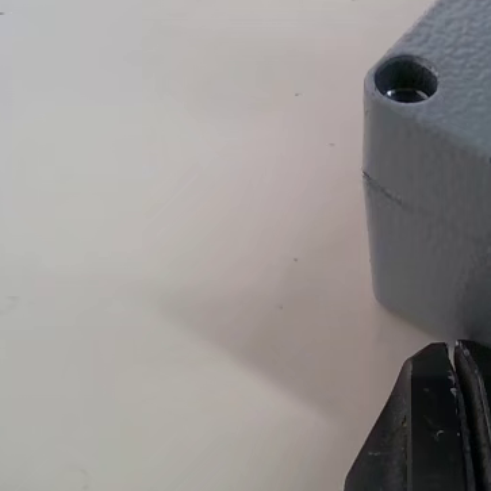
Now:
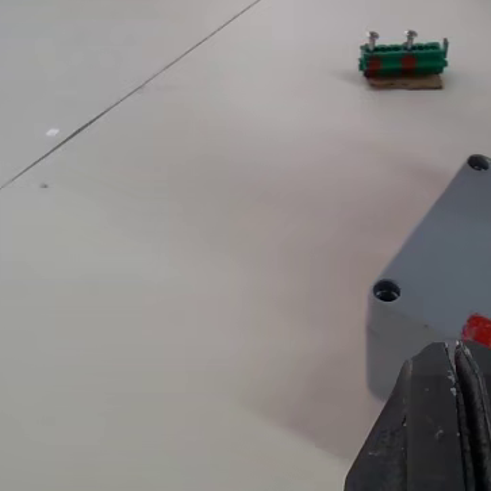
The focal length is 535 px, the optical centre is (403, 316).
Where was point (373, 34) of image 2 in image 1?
out of view
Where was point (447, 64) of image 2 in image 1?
out of view
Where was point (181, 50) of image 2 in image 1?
out of view
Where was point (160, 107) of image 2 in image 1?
out of view
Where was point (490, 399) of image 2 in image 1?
on the gripper
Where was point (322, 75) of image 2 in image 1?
out of view
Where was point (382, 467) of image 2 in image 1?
on the gripper
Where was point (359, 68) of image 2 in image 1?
out of view
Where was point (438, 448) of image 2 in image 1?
on the gripper
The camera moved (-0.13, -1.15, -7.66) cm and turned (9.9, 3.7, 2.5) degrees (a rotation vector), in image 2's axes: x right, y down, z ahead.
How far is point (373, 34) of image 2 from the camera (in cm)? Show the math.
Match in image 1: out of view, so can't triangulate
Estimated depth: about 27.3 cm
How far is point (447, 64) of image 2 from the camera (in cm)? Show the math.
Match in image 1: out of view, so can't triangulate
Estimated depth: about 29.2 cm
